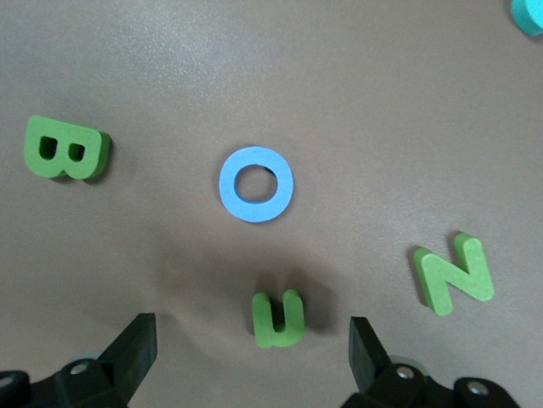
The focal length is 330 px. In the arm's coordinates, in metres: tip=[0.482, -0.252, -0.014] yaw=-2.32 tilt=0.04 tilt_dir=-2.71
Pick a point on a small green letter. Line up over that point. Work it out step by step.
Small green letter: at (59, 148)
Going straight down, the gripper lands at: (253, 332)
Offset right in the picture ~ -0.078 m
Offset up in the picture ~ 0.091 m
Picture right, in the arm's axes = (cos(yaw), sin(yaw)) = (cos(-2.32), sin(-2.32)) = (-0.681, -0.732)
Picture up, in the arm's axes = (-sin(yaw), cos(yaw)) = (0.732, -0.681)
Move = offset right * picture right + offset up * picture up = -0.078 * (-0.681, -0.732) + 0.091 * (0.732, -0.681) = (0.120, -0.005) m
New position = tip + move = (0.482, -0.252) + (0.120, -0.005) = (0.602, -0.257) m
Length of the move = sqrt(0.120**2 + (-0.005)**2) = 0.120 m
Lined up already (within 0.02 m)? 0.120 >= 0.02, so no
